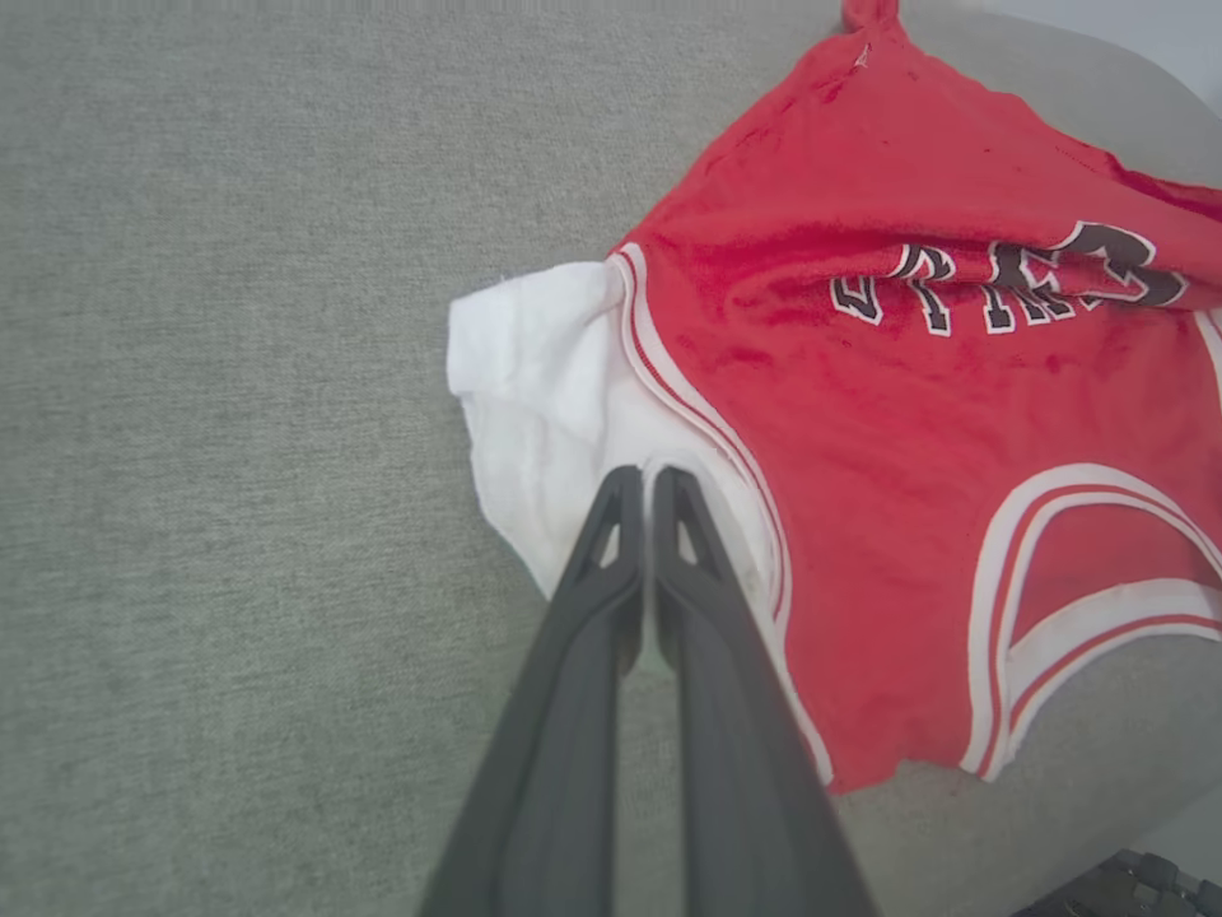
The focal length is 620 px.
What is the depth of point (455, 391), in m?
0.165
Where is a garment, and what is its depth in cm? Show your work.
Pixel: (910, 310)
Edge pixels: (741, 120), (1133, 639)
Apparent size = sqrt((1133 - 741)^2 + (639 - 120)^2) = 650 px
Actual size: about 25.4 cm
Distance from the camera = focal length * actual size / apparent size = 620 * 25.4 / 650 = 24.2 cm
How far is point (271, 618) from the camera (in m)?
0.145
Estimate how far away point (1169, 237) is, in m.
0.253
